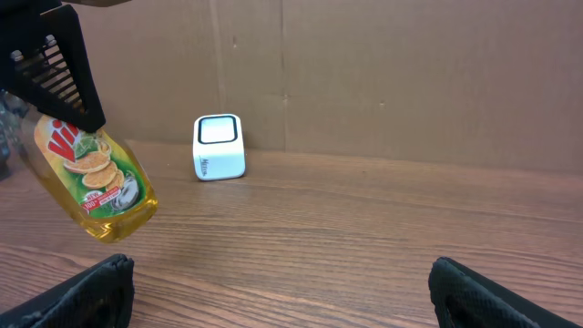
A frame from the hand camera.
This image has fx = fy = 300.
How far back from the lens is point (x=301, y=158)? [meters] 0.616 meters
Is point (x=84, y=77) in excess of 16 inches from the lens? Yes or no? no
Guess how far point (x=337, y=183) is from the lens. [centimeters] 52.1 centimeters
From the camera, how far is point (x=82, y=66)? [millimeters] 198 millimeters
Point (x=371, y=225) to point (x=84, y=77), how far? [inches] 14.2 inches
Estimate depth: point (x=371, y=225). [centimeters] 41.2 centimeters
